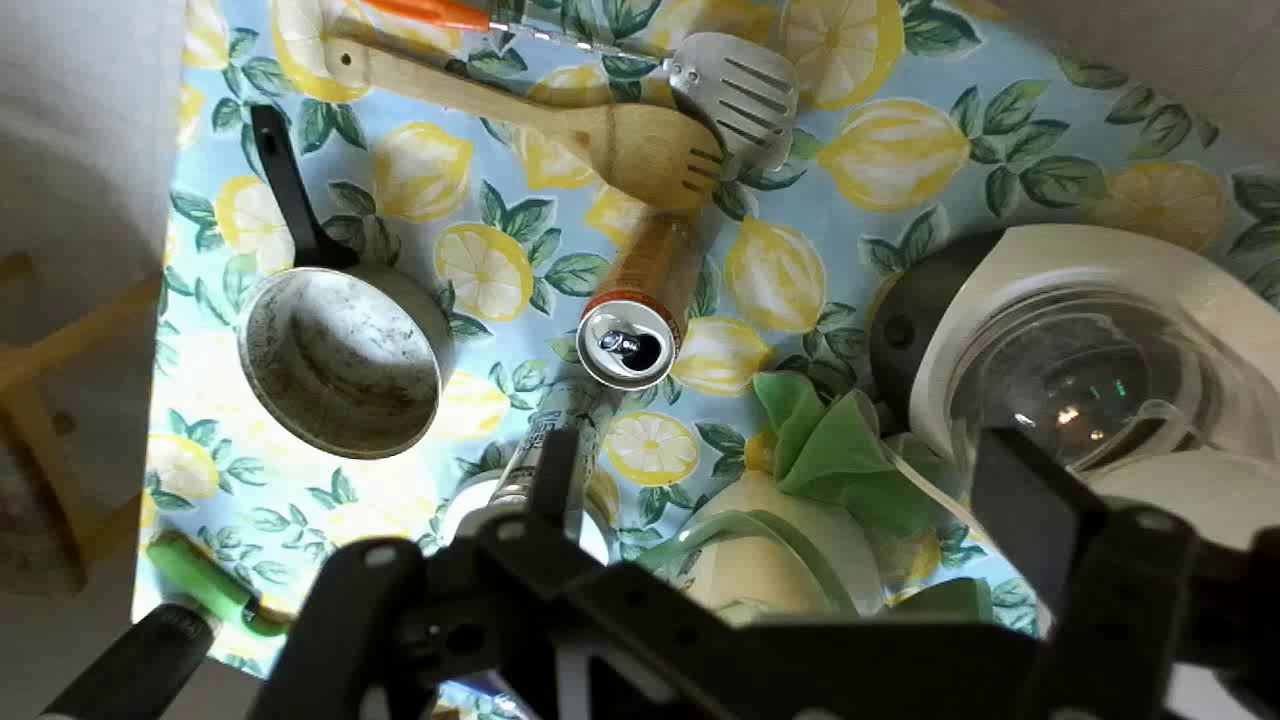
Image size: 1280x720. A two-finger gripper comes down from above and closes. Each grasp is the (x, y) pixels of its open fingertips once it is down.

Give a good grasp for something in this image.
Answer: [[254, 273], [293, 313]]

